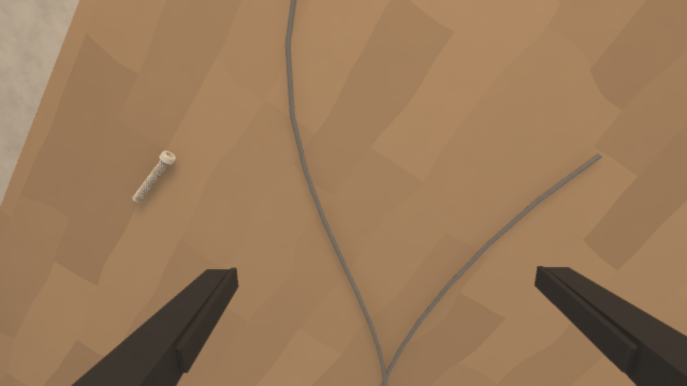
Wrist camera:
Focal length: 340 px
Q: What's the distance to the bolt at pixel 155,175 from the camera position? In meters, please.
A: ~0.234 meters
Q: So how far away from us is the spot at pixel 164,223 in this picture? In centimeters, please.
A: ~25.1 centimeters
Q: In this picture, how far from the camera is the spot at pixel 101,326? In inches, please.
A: ~11.1 inches
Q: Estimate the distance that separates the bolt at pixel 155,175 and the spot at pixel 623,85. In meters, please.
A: ~0.308 meters
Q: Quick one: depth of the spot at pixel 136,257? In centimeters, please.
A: ~26.1 centimeters
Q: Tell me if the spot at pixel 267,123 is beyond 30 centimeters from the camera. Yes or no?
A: No
